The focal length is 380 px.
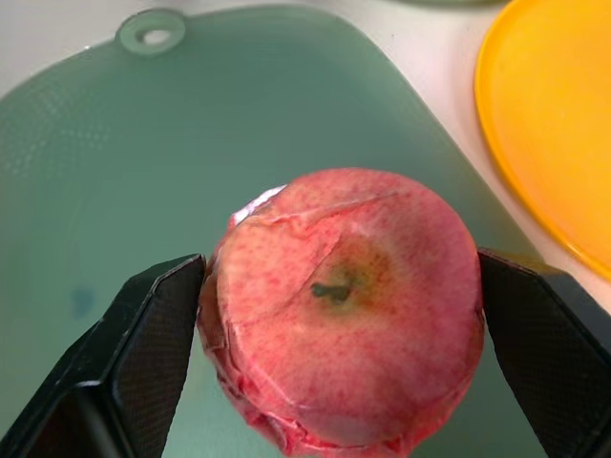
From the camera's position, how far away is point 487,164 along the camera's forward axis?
177mm

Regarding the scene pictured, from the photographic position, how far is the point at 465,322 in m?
0.079

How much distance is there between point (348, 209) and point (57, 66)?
0.190 m

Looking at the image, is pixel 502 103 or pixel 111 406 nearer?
pixel 111 406

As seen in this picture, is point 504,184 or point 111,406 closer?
point 111,406

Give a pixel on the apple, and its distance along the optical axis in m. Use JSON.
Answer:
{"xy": [344, 310], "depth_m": 0.081}

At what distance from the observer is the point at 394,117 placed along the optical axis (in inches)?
7.29

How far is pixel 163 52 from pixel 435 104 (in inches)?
5.68

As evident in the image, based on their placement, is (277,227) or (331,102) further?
(331,102)

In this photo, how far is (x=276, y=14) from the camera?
210mm

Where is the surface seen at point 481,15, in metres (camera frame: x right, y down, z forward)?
(0.105, -0.123, 0.217)

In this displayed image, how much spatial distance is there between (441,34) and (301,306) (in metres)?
0.196

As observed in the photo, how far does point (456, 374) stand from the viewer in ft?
0.246

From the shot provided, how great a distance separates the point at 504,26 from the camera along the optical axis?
204 mm

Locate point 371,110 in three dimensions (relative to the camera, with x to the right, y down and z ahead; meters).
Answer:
(0.035, -0.058, 0.186)

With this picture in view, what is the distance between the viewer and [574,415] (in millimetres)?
62

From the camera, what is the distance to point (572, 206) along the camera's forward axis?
6.50 inches

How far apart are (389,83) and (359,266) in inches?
5.52
